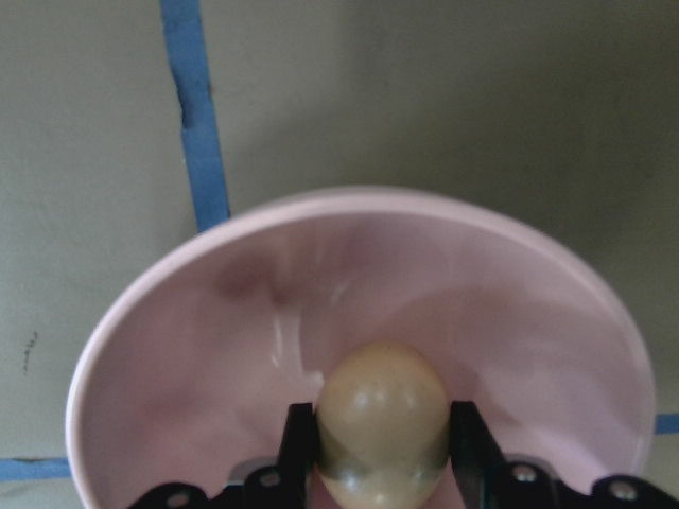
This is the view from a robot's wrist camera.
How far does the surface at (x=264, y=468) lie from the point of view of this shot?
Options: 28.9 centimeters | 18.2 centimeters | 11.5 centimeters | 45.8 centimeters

11.5 centimeters

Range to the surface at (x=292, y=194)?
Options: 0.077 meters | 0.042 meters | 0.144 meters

0.144 meters

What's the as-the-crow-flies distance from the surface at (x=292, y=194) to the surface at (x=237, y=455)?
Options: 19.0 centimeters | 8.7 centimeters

8.7 centimeters

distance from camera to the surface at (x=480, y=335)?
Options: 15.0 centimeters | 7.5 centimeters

15.0 centimeters

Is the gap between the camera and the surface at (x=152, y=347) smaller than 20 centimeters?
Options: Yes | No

Yes

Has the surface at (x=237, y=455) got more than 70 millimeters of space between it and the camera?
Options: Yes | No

Yes

